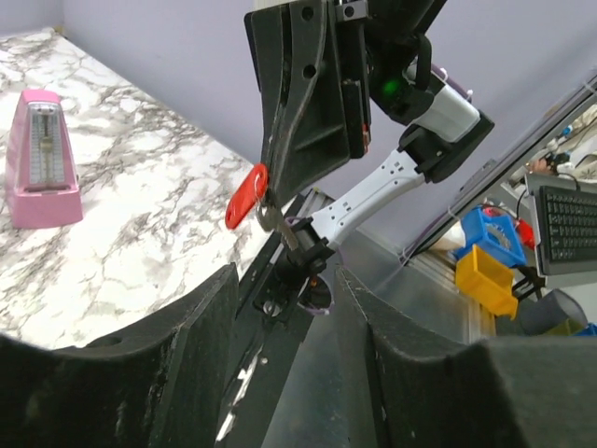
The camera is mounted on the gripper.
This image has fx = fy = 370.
A rope from the camera is just long enough to reach the pink metronome. Would it reach the thin silver key seen at (270, 219) too?
=> yes
To photograph it on a seamless paper sweep, which of the pink metronome or the red tag seen at (252, 190) would need the longer sheet?
=> the pink metronome
Does moving the pink metronome to the image centre require decreasing its x-coordinate?
=> no
From the camera's view, the space between the red tag seen at (252, 190) and the pink metronome lies on which side of the pink metronome, right or left?
=> right
Which one could be packed into the other's tight-fitting case, the red tag seen at (252, 190) or the pink metronome?
=> the red tag
